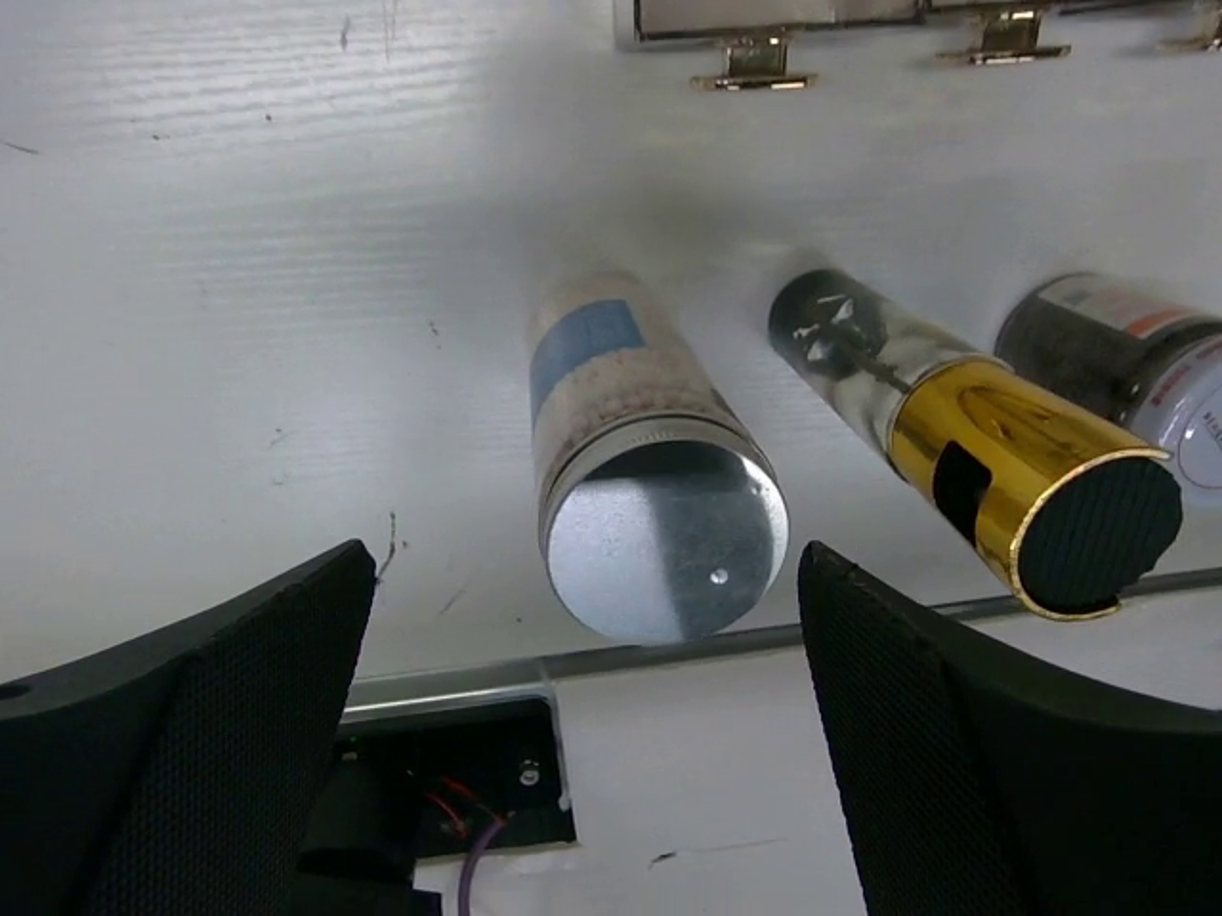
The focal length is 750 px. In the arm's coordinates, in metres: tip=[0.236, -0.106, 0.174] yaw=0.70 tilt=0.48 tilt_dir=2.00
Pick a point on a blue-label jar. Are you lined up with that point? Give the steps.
Blue-label jar: pixel (640, 478)
Spot straight below the gripper: (572, 506)
Error right in the image ≈ 0.015 m
Error up in the image ≈ 0.007 m
Image right, in the arm's axes = (cos(yaw), sin(yaw)) = (cos(0.70), sin(0.70)) = (0.765, 0.644)
Image up, in the arm's axes = (-sin(yaw), cos(yaw)) = (-0.644, 0.765)
Move = error right × image right + error up × image up = 0.015 × (0.765, 0.644) + 0.007 × (-0.644, 0.765) = (0.007, 0.015) m
Target = tip + move = (0.236, -0.106) + (0.007, 0.015) = (0.243, -0.091) m
Distance to move = √(0.007² + 0.015²) = 0.017 m
Lined up (within 0.02 m)? 0.017 < 0.02, so yes
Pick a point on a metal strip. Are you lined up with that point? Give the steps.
Metal strip: pixel (764, 645)
Spot straight below the gripper: (572, 506)
Error right in the image ≈ 0.109 m
Error up in the image ≈ -0.166 m
Image right, in the arm's axes = (cos(yaw), sin(yaw)) = (cos(0.70), sin(0.70)) = (0.765, 0.644)
Image up, in the arm's axes = (-sin(yaw), cos(yaw)) = (-0.644, 0.765)
Move = error right × image right + error up × image up = 0.109 × (0.765, 0.644) + (-0.166) × (-0.644, 0.765) = (0.190, -0.057) m
Target = tip + move = (0.236, -0.106) + (0.190, -0.057) = (0.426, -0.163) m
Distance to move = √(0.190² + (-0.057)²) = 0.198 m
Lined up (within 0.02 m)? 0.198 ≥ 0.02, so no
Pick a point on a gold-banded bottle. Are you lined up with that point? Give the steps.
Gold-banded bottle: pixel (993, 468)
Spot straight below the gripper: (572, 506)
Error right in the image ≈ 0.094 m
Error up in the image ≈ 0.007 m
Image right, in the arm's axes = (cos(yaw), sin(yaw)) = (cos(0.70), sin(0.70)) = (0.765, 0.644)
Image up, in the arm's axes = (-sin(yaw), cos(yaw)) = (-0.644, 0.765)
Move = error right × image right + error up × image up = 0.094 × (0.765, 0.644) + 0.007 × (-0.644, 0.765) = (0.067, 0.066) m
Target = tip + move = (0.236, -0.106) + (0.067, 0.066) = (0.303, -0.040) m
Distance to move = √(0.067² + 0.066²) = 0.094 m
Lined up (within 0.02 m)? 0.094 ≥ 0.02, so no
